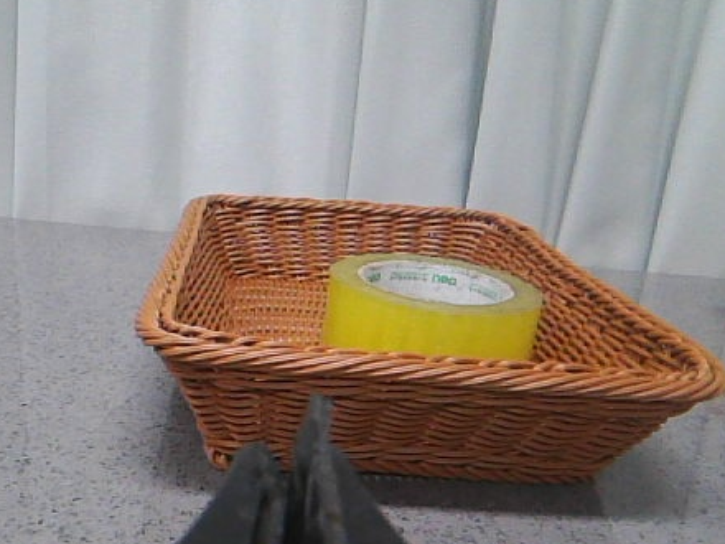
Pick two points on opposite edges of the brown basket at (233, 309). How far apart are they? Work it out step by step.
Real size ~ 23.9 cm
Opposite edges: (137, 325), (713, 356)
Size in pixels = sqrt((713 - 137)**2 + (356 - 325)**2) = 577 px
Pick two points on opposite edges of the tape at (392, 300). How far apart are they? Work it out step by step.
Real size ~ 10.4 cm
Opposite edges: (329, 297), (539, 313)
Size in pixels = sqrt((539 - 329)**2 + (313 - 297)**2) = 211 px
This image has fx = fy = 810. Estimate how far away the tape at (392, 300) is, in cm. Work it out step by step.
Distance = focal length * real size / size in pixels = 810 * 10.4 / 211 = 39.9 cm
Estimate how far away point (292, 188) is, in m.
0.774
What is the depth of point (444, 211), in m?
0.614
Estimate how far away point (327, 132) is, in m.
0.757
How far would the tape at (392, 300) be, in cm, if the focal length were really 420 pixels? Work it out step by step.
Distance = focal length * real size / size in pixels = 420 * 10.4 / 211 = 20.7 cm
